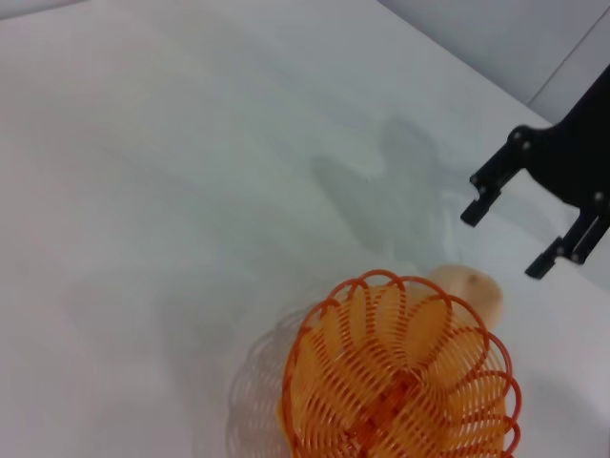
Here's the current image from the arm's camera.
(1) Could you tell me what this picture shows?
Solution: An orange woven basket with a looped rim sits on a pale surface beside a partly hidden tan object, with dark gripper fingers reaching in from the right.
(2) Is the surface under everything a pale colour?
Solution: Yes, it's pale.
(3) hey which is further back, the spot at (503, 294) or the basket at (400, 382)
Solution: the spot at (503, 294)
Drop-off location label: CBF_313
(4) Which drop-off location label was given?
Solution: The drop-off location label is CBF_313.
